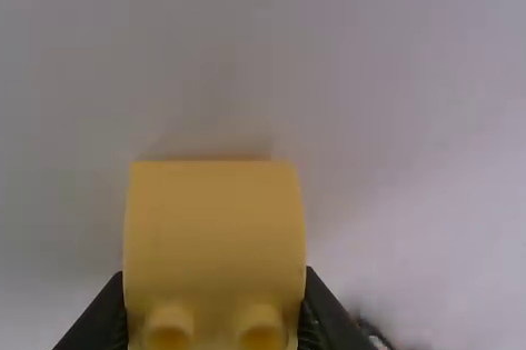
How far are the fingers' ends from the yellow studded plastic block at <214, 227>, in mm? No need to be exact. Leave out the unit.
Answer:
27
